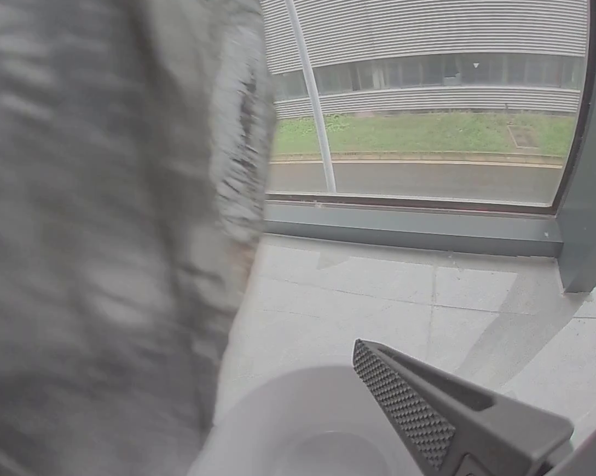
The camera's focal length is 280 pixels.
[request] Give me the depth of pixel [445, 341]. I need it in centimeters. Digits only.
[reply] 47
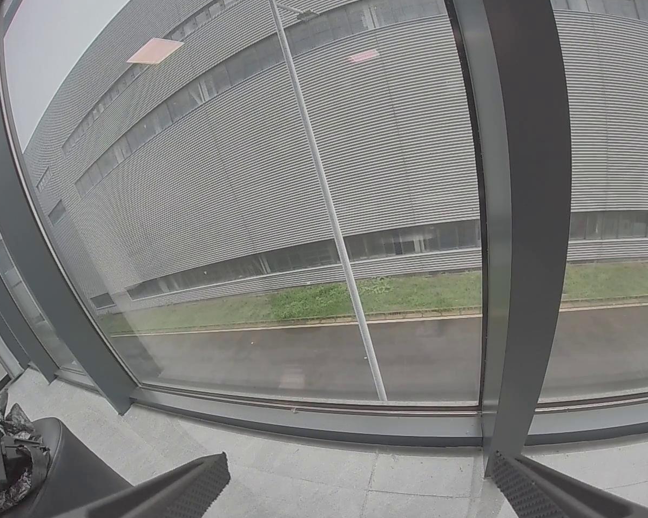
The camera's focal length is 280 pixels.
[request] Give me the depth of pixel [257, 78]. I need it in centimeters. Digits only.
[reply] 45
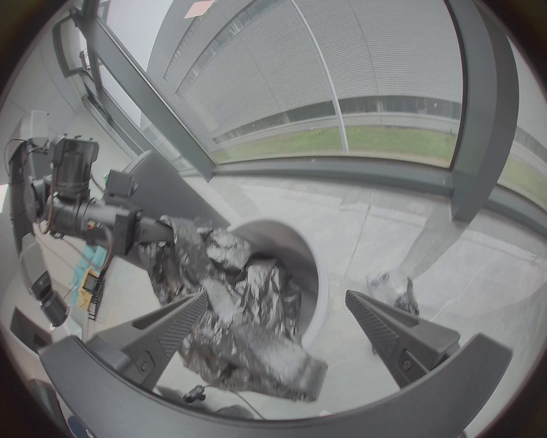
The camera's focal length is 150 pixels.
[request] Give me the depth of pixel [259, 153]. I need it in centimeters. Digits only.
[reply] 79
